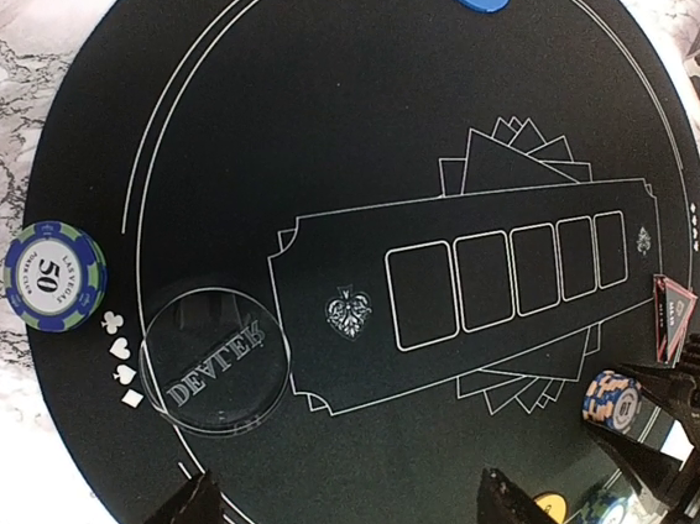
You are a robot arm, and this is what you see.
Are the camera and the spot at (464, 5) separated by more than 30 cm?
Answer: No.
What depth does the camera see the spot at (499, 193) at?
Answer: Approximately 20.0 cm.
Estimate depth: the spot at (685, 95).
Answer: Roughly 27.6 cm.
